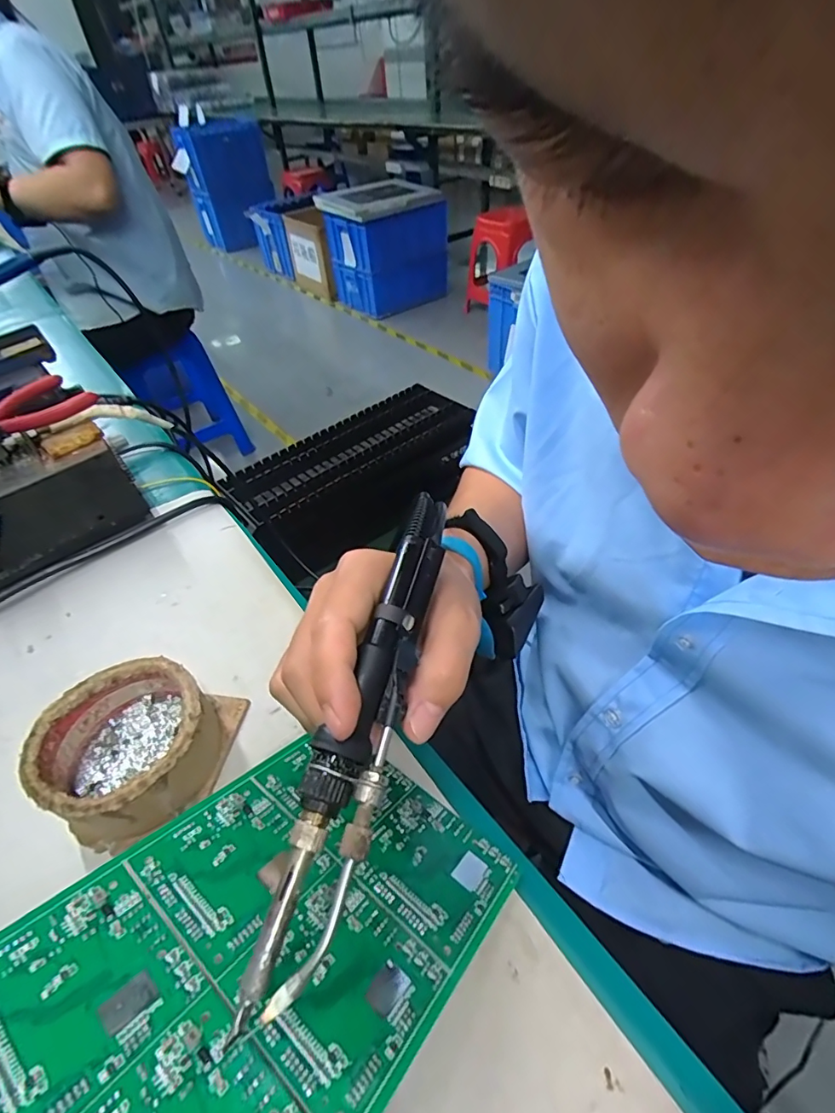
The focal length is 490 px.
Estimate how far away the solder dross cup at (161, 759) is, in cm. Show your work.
Endpoints: (178, 663), (79, 845)
Actual size ≈ 11.2 cm
Size in pixels = √((178 − 79)² + (845 − 663)²) = 207 px
Distance = focal length × actual size ÷ size in pixels = 490 × 11.2 ÷ 207 = 26.5 cm
